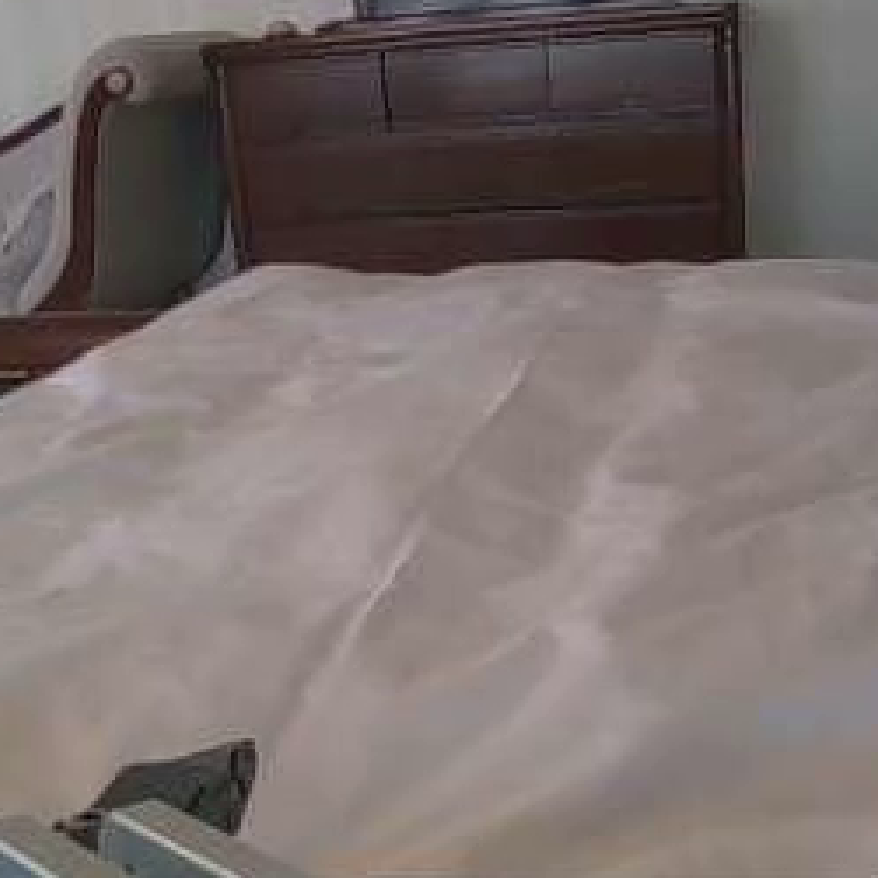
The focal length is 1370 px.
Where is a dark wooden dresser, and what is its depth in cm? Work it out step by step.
Pixel: (477, 138)
Opposite edges: (228, 148), (739, 128)
Size in the image = √((739 - 228)² + (148 - 128)²) = 511 px
Real size ≈ 112.6 cm
Distance from the camera = focal length × real size / size in the image = 1370 × 112.6 / 511 = 301.9 cm
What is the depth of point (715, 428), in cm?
96.1
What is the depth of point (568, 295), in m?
1.36
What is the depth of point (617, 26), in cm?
286.2
